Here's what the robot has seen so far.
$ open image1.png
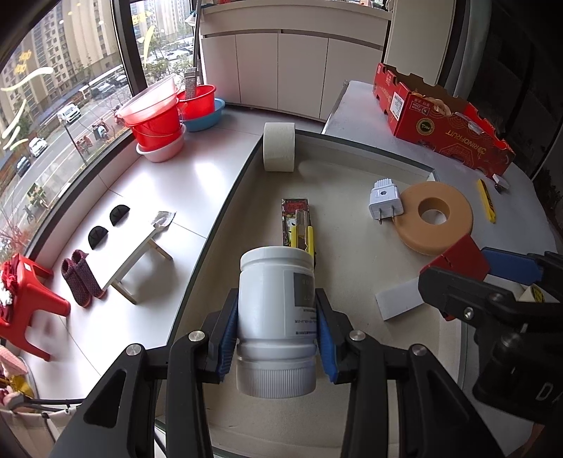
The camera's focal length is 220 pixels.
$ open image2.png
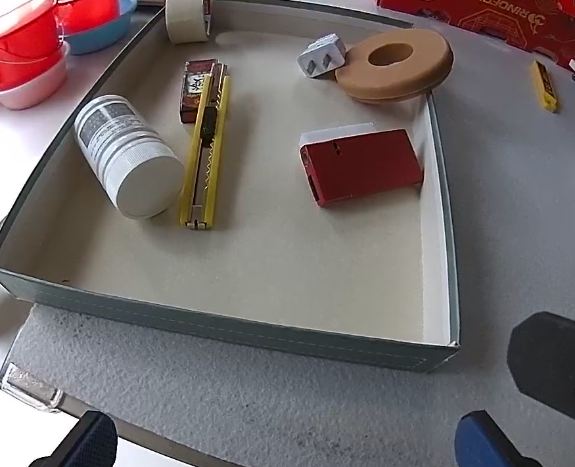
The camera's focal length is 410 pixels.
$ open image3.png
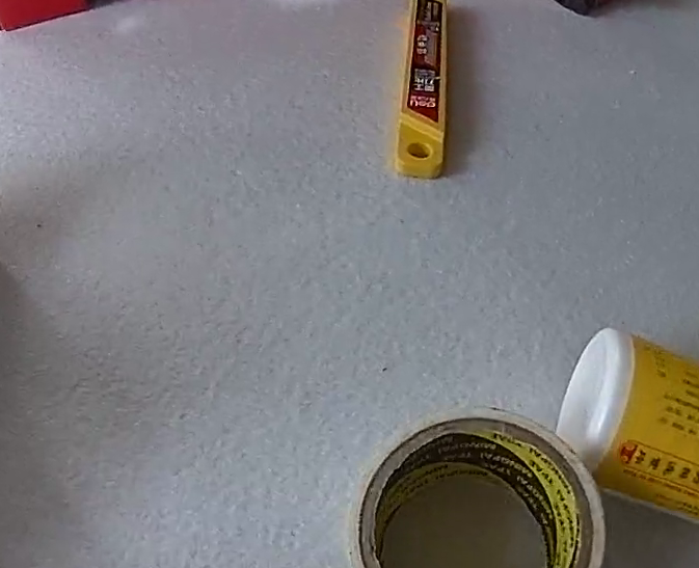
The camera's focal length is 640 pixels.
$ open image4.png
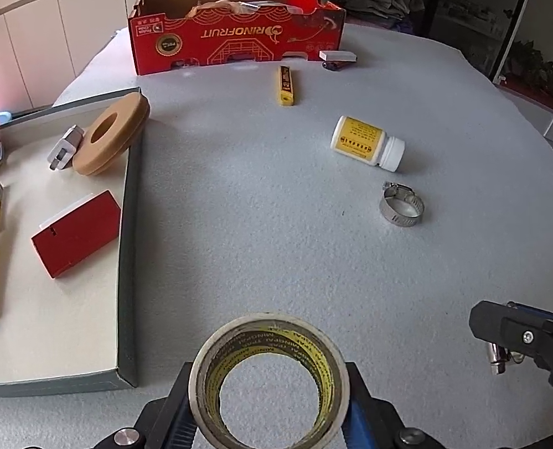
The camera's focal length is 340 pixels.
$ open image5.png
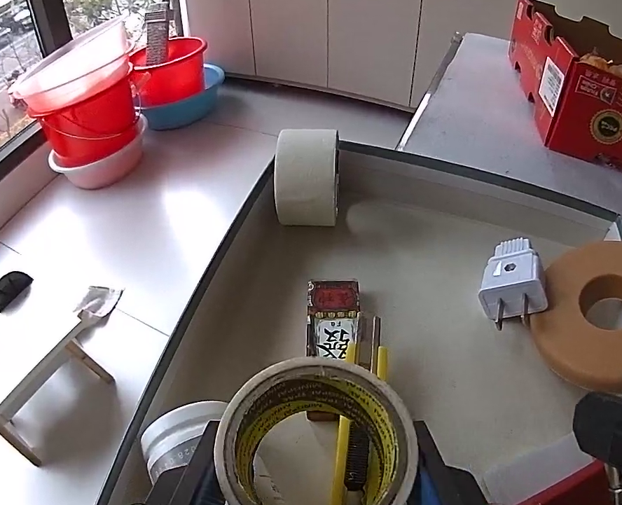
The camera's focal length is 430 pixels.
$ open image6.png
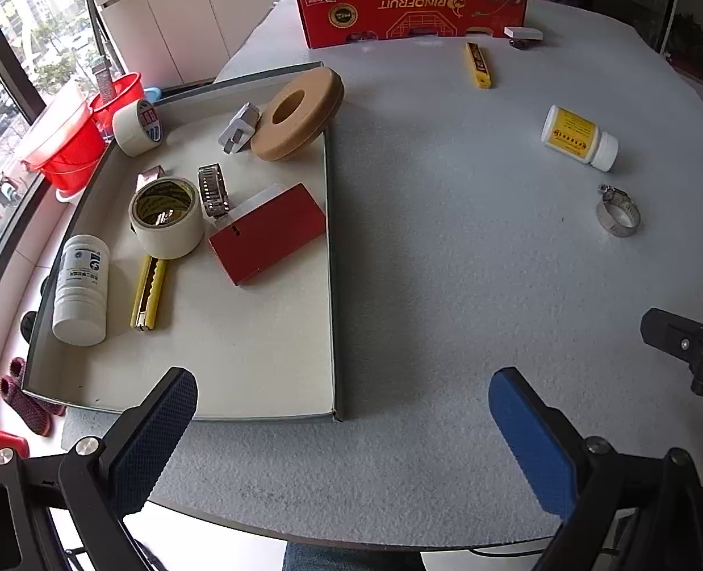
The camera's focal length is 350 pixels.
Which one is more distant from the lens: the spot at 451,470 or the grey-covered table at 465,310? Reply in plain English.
As for the spot at 451,470 and the grey-covered table at 465,310, the farther away is the grey-covered table at 465,310.
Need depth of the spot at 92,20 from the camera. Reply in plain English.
The spot at 92,20 has a depth from the camera of 0.807 meters.
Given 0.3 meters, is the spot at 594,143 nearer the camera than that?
Yes.
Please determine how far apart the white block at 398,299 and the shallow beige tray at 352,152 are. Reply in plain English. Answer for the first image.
The actual distance between the white block at 398,299 and the shallow beige tray at 352,152 is close to 0.162 meters.
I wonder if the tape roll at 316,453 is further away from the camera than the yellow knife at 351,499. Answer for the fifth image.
Yes.
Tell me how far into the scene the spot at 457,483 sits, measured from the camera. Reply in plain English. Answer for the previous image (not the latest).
The estimated depth of the spot at 457,483 from the camera is 0.079 meters.
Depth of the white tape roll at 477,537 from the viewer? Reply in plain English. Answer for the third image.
The distance from the camera to the white tape roll at 477,537 comes out to 0.132 meters.
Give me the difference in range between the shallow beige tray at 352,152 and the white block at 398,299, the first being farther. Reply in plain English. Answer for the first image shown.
The extra depth of the shallow beige tray at 352,152 over the white block at 398,299 is 0.074 meters.
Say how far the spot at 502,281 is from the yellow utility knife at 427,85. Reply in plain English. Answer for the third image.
From the spot at 502,281 to the yellow utility knife at 427,85 it is 0.076 meters.
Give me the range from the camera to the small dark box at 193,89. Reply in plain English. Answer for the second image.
Along the camera's viewing axis, the small dark box at 193,89 is 0.249 meters out.
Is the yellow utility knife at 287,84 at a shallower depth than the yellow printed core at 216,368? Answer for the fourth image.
No.
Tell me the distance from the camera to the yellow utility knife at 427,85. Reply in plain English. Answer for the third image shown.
The yellow utility knife at 427,85 sits 0.206 meters from the camera.
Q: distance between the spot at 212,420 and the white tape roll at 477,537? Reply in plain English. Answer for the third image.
The spot at 212,420 and the white tape roll at 477,537 sit about 0.068 meters from each other.
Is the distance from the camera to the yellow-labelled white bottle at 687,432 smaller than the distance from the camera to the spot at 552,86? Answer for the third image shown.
Yes.
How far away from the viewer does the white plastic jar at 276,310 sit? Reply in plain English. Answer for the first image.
The depth at the white plastic jar at 276,310 is 0.087 meters.
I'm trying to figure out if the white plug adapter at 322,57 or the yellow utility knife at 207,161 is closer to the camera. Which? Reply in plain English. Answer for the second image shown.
Looking at the white plug adapter at 322,57 and the yellow utility knife at 207,161, the camera sits closer to the yellow utility knife.
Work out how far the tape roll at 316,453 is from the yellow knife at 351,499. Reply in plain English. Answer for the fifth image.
The tape roll at 316,453 and the yellow knife at 351,499 sit about 0.026 meters from each other.
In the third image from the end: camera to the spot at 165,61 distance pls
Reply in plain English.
The depth of the spot at 165,61 is 0.407 meters.
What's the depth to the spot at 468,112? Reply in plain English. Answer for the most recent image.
The distance from the camera to the spot at 468,112 comes out to 0.264 meters.
